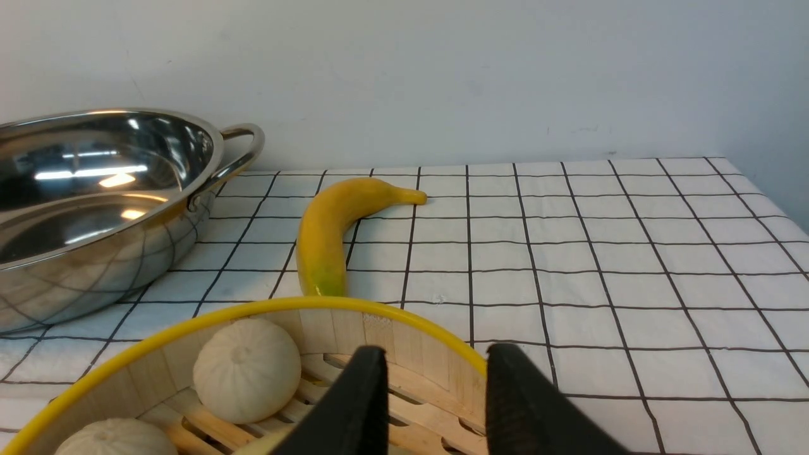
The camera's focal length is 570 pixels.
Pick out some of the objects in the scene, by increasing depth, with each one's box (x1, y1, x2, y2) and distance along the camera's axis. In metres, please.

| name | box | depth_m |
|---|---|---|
| yellow rimmed steamer basket | [3, 297, 487, 455] | 0.298 |
| yellow banana | [296, 178, 427, 296] | 0.388 |
| silver metal bowl | [0, 109, 264, 333] | 0.525 |

